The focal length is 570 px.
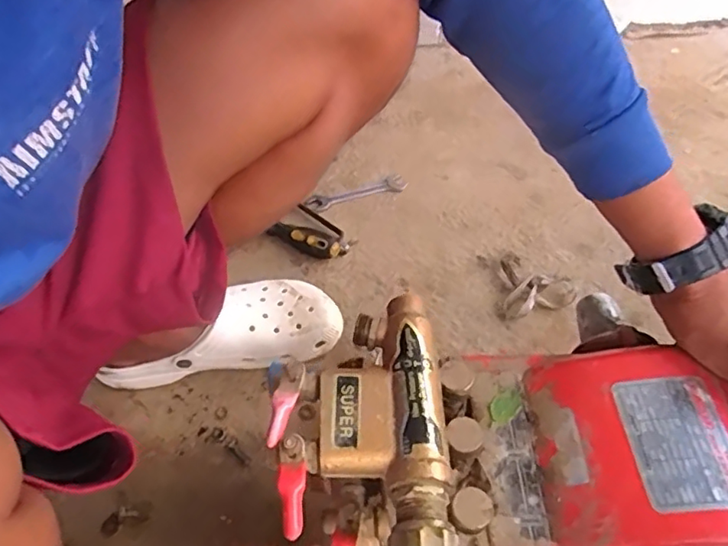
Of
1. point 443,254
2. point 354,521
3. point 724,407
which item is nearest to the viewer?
point 354,521

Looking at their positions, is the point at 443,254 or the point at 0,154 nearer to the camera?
the point at 0,154

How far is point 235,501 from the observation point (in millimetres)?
573

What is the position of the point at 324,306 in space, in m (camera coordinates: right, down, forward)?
(-0.046, 0.038, 0.661)

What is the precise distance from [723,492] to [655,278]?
131 mm

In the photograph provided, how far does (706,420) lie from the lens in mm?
346

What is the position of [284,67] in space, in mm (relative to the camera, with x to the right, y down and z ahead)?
(-46, -119, 332)

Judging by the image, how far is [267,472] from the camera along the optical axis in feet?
1.935

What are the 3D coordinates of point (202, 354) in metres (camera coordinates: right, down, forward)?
(-0.174, 0.088, 0.615)

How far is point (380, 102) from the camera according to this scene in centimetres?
39.2

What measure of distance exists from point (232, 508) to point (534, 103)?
1.516 ft

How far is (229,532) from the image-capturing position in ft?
1.814

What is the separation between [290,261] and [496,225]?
0.295 m

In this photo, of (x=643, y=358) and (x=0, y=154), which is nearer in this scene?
(x=0, y=154)

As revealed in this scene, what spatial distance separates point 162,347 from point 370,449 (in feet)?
1.211

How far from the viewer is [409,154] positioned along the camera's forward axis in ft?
3.031

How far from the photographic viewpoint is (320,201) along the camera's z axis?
0.838 meters

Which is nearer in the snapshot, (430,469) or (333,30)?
(430,469)

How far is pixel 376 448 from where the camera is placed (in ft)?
0.958

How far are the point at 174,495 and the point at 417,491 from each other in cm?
38.3

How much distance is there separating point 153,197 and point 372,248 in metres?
0.425

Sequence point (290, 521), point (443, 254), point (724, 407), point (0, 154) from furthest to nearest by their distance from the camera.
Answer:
point (443, 254)
point (724, 407)
point (290, 521)
point (0, 154)

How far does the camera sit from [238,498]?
57.4 cm
